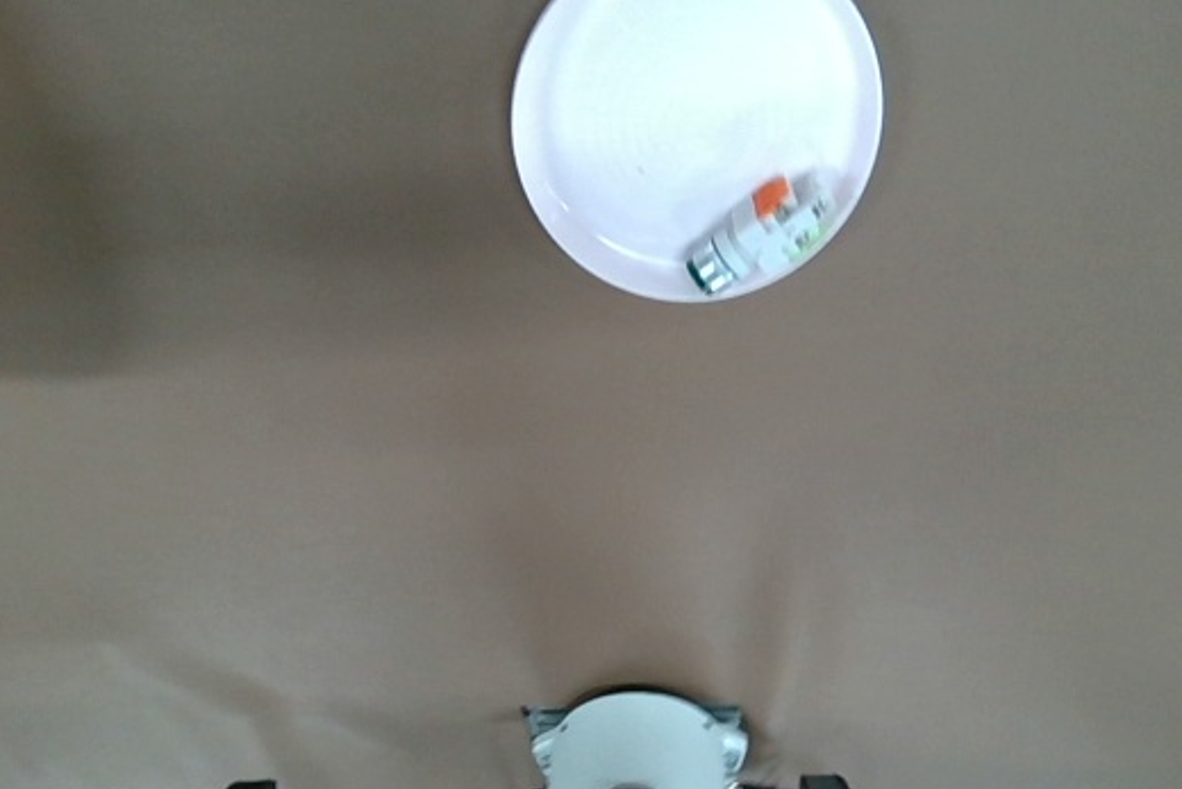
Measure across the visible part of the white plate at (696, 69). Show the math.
True span ≈ 18.2 cm
Edges: (526, 190), (862, 22)
Span in pixels = √((862 − 526)² + (190 − 22)²) = 376 px
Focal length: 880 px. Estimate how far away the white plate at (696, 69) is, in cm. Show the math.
Distance from the camera = focal length × true span ÷ span in pixels = 880 × 18.2 ÷ 376 = 42.6 cm
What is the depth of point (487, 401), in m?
0.570
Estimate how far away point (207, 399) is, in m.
0.579
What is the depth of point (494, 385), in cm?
56.2
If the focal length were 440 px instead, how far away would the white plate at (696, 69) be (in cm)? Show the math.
Distance from the camera = focal length × true span ÷ span in pixels = 440 × 18.2 ÷ 376 = 21.3 cm
